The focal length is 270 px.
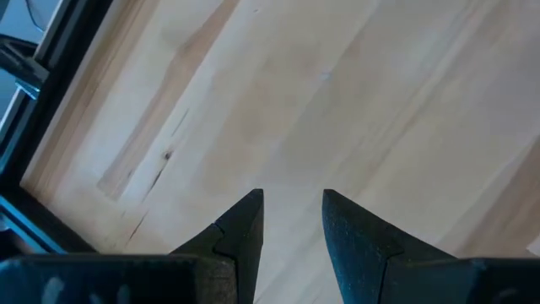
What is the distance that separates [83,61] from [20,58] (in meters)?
0.043

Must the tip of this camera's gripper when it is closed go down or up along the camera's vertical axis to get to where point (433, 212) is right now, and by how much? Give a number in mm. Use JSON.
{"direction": "down", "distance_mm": 22}

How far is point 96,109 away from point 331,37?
0.679ft

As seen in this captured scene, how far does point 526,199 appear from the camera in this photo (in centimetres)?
18.2

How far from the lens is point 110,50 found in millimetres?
232

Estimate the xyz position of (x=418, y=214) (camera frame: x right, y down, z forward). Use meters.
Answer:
(0.106, 0.043, 0.196)

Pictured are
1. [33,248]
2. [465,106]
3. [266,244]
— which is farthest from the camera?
[33,248]

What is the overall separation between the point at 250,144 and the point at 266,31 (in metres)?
0.087

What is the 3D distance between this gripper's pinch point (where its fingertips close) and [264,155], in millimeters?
107

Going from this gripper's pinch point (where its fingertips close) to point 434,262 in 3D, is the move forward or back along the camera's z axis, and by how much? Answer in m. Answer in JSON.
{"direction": "back", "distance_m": 0.063}

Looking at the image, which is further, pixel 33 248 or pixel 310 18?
pixel 33 248

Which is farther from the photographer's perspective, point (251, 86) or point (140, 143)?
point (140, 143)

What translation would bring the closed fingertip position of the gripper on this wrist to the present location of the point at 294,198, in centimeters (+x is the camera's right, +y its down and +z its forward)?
(0.7, 1.5, 10.3)

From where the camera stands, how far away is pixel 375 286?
6.5 centimetres

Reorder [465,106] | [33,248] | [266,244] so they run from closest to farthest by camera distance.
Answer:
[465,106] → [266,244] → [33,248]

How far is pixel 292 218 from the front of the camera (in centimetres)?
21.4

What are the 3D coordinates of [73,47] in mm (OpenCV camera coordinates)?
(-166, -90, 227)

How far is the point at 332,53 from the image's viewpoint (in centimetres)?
19.8

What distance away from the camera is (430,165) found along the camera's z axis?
0.192 metres

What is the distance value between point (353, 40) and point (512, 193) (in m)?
0.152

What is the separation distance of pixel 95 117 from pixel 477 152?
30.4cm

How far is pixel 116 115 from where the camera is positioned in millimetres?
236

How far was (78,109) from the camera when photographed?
0.243m

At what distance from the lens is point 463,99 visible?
0.184 m

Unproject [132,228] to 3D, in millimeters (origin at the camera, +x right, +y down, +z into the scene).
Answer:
(-124, 66, 242)

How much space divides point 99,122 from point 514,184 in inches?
12.77

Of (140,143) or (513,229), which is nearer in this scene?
(513,229)
